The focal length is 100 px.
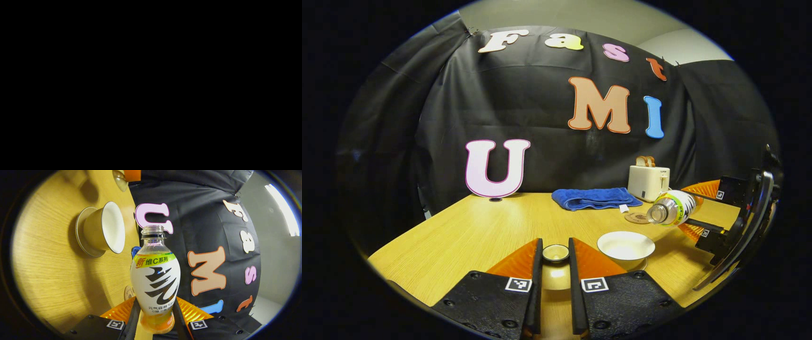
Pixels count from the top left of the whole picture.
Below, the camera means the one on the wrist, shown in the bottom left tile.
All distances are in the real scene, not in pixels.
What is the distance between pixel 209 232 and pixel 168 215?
14.26 inches

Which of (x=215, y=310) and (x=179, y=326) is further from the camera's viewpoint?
(x=215, y=310)

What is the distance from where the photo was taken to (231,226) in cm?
61.5

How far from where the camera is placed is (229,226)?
616mm

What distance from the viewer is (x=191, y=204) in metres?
0.615

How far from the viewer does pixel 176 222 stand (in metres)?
0.662

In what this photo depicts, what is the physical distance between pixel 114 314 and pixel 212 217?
0.883 meters

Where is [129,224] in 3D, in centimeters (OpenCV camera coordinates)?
(-12.5, -19.5, 51.4)

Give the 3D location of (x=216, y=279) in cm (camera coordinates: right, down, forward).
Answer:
(49.2, 20.8, 58.6)

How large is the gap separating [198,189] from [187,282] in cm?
87.6

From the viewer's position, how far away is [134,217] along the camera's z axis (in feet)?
2.089

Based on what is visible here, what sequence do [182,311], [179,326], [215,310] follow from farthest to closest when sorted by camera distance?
[215,310] → [182,311] → [179,326]

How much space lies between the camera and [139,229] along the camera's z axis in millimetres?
715

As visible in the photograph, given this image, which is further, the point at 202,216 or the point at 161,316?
the point at 202,216

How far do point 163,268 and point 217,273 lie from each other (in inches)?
28.11

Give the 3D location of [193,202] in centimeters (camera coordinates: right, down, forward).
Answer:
(33.4, -48.3, 60.8)

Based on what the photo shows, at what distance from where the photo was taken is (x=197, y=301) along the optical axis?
58.2 centimetres

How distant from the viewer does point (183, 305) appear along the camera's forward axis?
0.103m

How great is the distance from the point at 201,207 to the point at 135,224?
1.829 ft

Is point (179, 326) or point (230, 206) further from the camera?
point (230, 206)

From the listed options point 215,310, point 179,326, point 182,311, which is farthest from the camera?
point 215,310

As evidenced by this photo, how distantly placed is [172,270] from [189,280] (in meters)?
0.607

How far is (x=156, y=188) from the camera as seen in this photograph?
0.609 m
